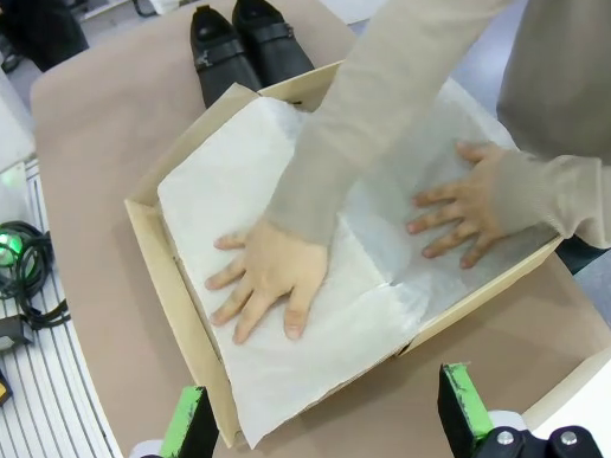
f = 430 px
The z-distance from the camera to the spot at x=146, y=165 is 0.601 m.
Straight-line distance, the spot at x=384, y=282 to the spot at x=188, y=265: 0.242 m.
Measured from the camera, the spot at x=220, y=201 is 0.487 m away.
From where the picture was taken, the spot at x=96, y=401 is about 0.564 m away.
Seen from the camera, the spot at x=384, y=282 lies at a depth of 0.372 m.
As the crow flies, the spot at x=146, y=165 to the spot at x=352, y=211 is 0.341 m.
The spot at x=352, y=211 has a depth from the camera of 0.426 m.
